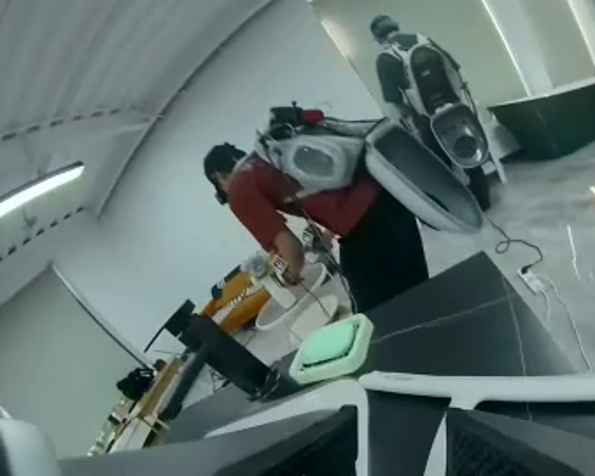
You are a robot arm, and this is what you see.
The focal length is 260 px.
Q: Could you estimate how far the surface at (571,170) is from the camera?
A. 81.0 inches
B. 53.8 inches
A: B.
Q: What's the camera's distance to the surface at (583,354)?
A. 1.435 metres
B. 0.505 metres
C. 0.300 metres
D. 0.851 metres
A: B.
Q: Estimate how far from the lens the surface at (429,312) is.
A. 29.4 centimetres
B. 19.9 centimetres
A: A.
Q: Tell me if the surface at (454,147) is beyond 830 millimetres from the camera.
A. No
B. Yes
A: B.
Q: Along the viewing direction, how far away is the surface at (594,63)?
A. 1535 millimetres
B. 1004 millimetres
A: A.
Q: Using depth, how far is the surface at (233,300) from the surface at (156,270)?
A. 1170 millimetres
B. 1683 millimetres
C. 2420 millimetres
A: B.
